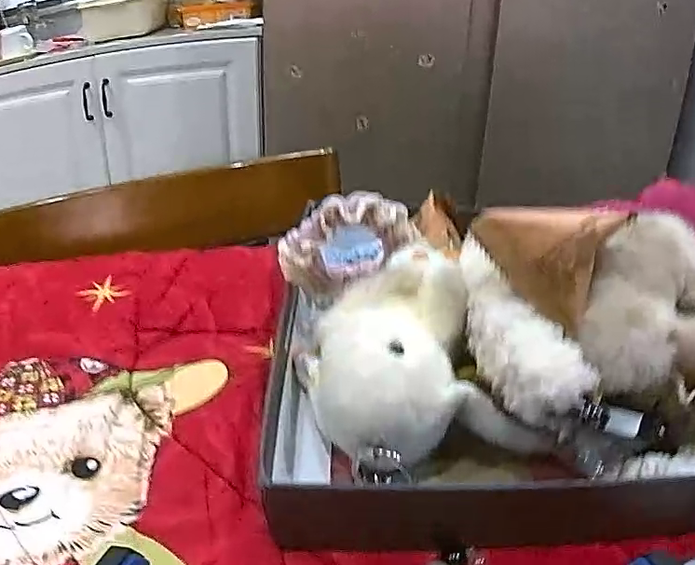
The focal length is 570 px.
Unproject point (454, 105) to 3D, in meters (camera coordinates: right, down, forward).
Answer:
(0.206, -0.358, 1.097)

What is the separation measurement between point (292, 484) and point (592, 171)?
1.180m

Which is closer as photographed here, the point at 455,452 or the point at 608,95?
the point at 455,452

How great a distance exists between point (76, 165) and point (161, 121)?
286 mm

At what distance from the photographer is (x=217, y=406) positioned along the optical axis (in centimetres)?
25.6

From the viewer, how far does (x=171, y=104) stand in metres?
1.444

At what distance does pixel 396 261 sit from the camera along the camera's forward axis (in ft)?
0.764

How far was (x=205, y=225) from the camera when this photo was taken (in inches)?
20.55

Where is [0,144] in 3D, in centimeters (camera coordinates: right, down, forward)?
(-100.6, -44.3, 142.2)

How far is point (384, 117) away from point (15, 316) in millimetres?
908

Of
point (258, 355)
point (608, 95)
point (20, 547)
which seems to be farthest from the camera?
point (608, 95)

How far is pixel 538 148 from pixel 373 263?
1.004 metres

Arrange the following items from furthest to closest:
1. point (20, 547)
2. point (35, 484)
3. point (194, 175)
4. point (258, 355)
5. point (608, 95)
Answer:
1. point (608, 95)
2. point (194, 175)
3. point (258, 355)
4. point (35, 484)
5. point (20, 547)

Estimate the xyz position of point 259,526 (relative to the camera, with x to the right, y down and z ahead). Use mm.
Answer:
(-35, 91, 201)

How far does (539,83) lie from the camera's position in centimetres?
106.8

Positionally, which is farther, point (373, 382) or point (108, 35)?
point (108, 35)

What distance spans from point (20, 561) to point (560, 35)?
45.89 inches

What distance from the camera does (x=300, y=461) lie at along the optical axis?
0.743 ft

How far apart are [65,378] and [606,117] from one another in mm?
1155

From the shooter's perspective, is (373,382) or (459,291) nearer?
(373,382)

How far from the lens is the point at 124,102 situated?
1423 millimetres

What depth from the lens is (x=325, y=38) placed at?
1.019 m

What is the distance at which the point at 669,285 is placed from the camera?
0.204 meters
